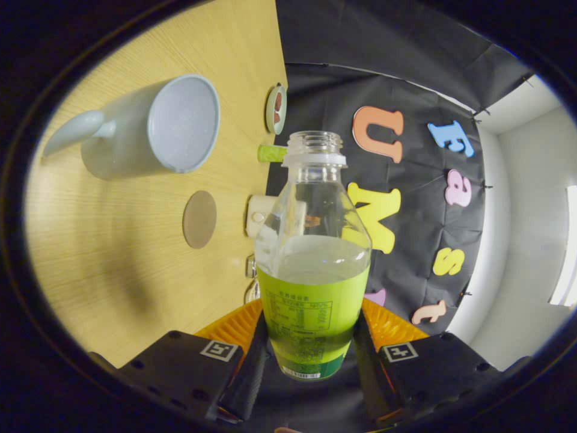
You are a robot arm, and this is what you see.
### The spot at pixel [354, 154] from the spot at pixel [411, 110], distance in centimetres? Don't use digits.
Fifty centimetres

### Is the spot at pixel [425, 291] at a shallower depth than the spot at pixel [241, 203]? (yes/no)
No

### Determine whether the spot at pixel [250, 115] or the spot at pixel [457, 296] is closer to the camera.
The spot at pixel [250, 115]

